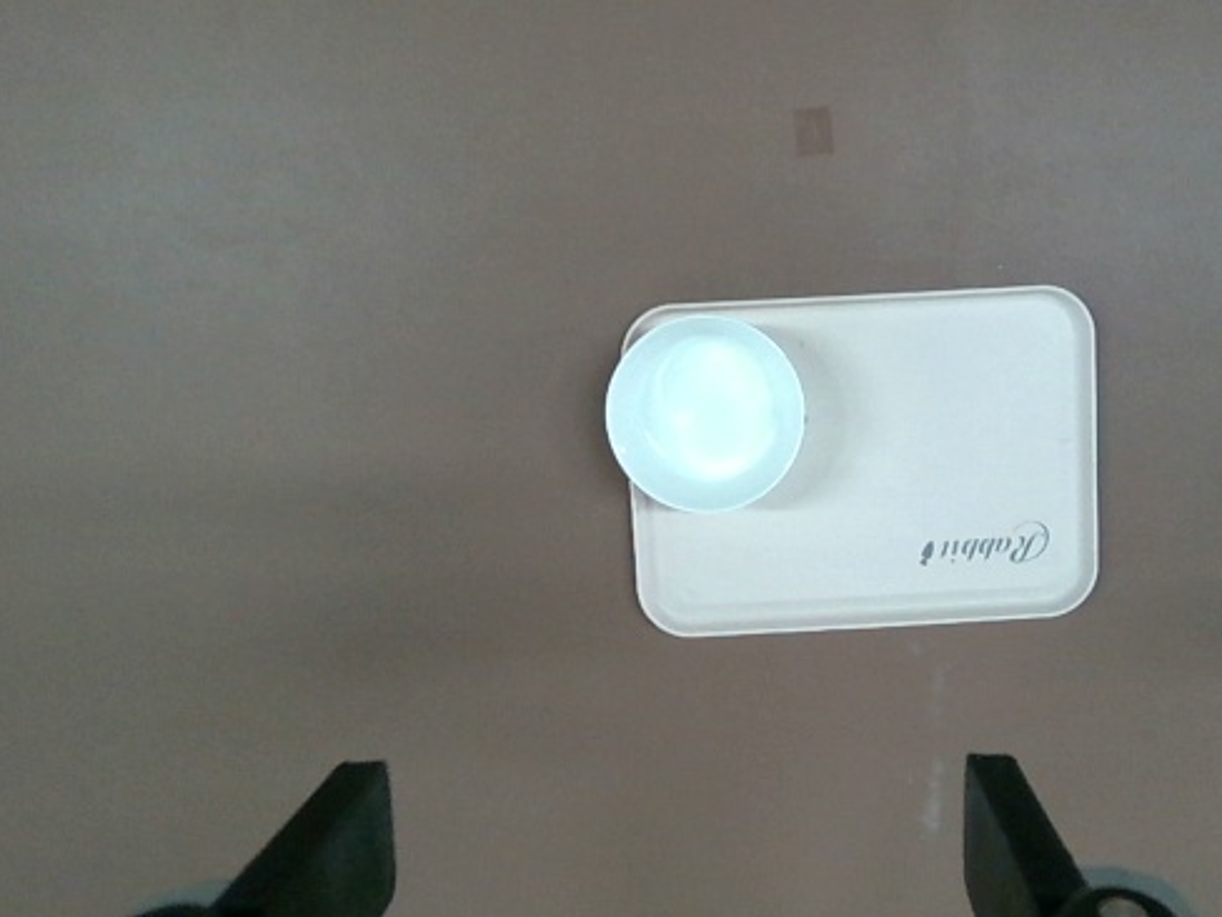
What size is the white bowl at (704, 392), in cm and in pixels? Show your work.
Physical span ≈ 12.0 cm
Edge pixels: (607, 414), (805, 414)
Span in the image = 805 − 607 = 198 px
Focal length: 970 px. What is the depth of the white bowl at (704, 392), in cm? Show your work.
Distance from the camera = focal length × physical span / span in the image = 970 × 12.0 / 198 = 58.8 cm
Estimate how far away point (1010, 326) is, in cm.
63.0
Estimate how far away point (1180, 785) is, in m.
0.665
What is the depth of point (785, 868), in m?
0.668
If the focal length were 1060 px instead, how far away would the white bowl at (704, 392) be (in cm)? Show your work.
Distance from the camera = focal length × physical span / span in the image = 1060 × 12.0 / 198 = 64.2 cm
